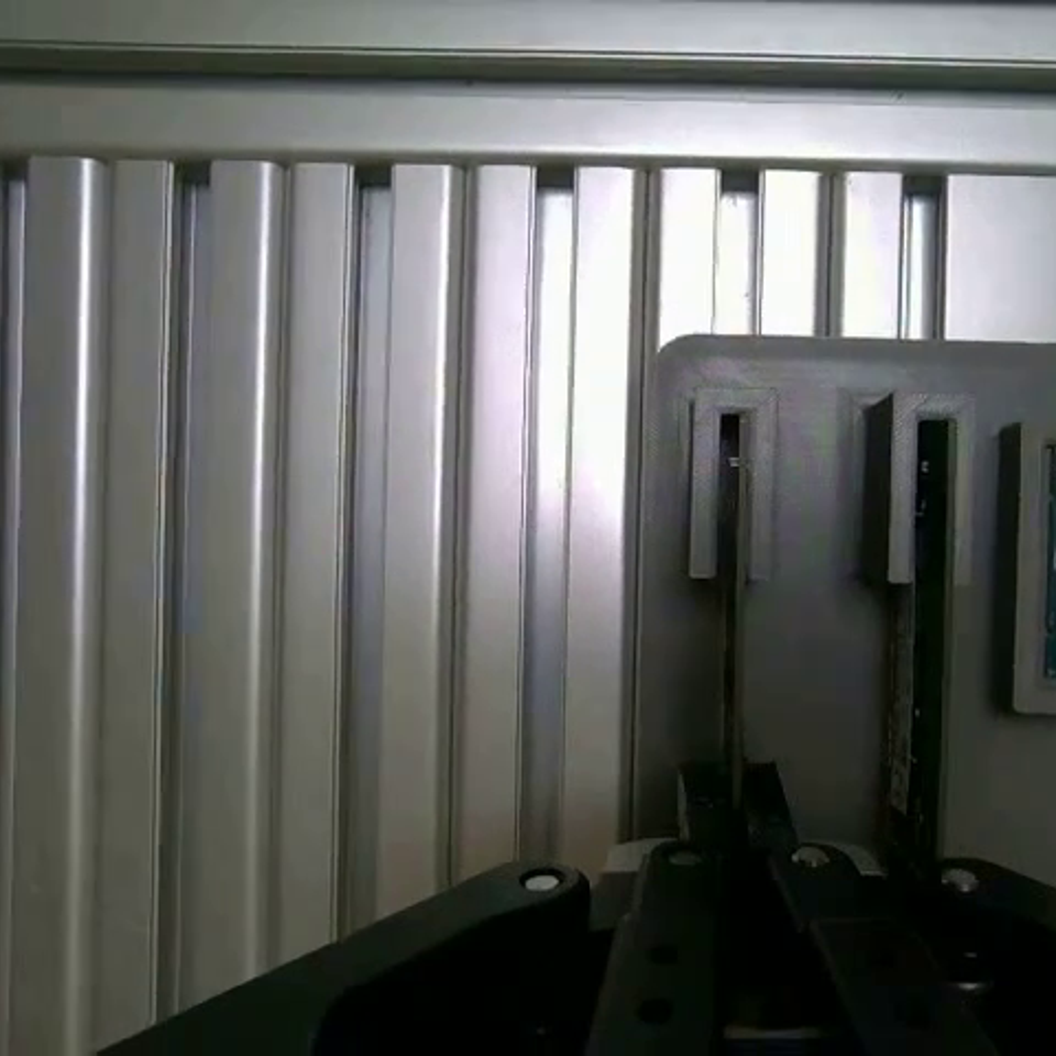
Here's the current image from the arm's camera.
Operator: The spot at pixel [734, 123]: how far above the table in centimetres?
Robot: 0.0 cm
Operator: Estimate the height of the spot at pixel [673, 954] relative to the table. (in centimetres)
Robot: 10.2 cm
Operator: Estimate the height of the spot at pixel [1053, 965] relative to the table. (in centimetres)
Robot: 9.7 cm
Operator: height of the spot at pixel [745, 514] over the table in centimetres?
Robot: 3.1 cm
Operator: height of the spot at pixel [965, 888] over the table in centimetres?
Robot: 8.8 cm
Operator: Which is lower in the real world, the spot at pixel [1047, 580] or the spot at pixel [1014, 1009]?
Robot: The spot at pixel [1047, 580]
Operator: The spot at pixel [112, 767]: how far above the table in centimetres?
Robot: 0.0 cm
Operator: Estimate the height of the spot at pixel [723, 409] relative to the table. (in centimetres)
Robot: 2.5 cm
